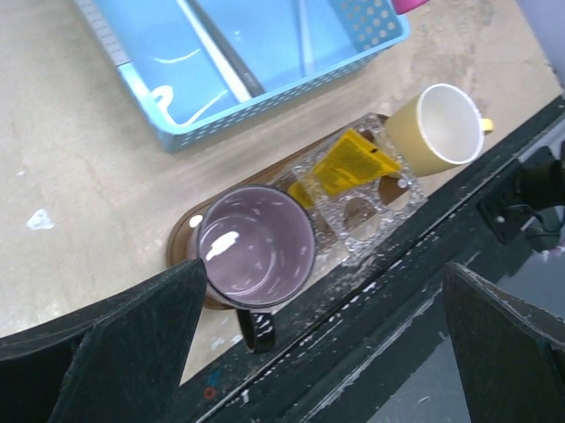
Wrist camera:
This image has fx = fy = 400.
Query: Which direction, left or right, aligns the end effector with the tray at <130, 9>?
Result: left
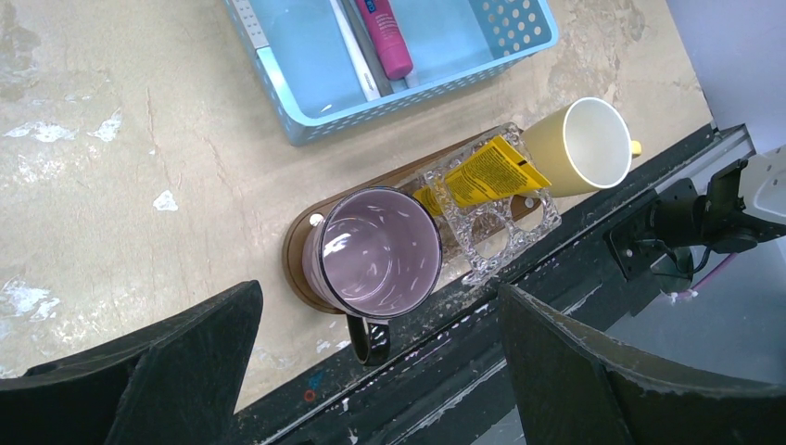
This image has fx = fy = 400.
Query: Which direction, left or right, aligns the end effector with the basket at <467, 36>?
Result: right
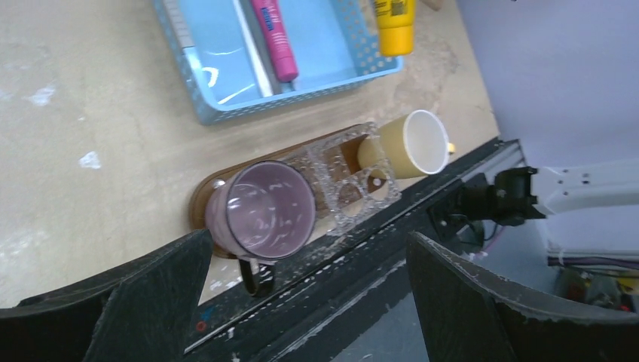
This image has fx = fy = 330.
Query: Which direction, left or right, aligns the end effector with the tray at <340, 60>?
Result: right
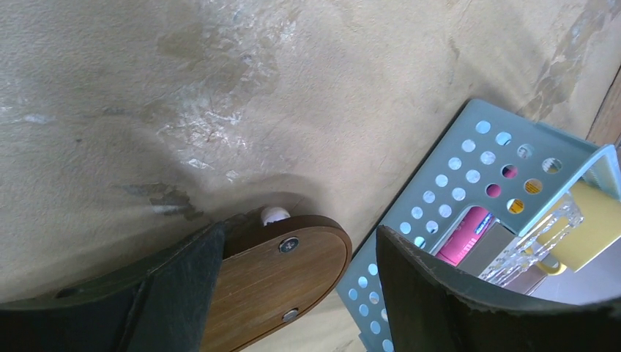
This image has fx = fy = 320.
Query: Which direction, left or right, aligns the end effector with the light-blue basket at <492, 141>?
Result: right
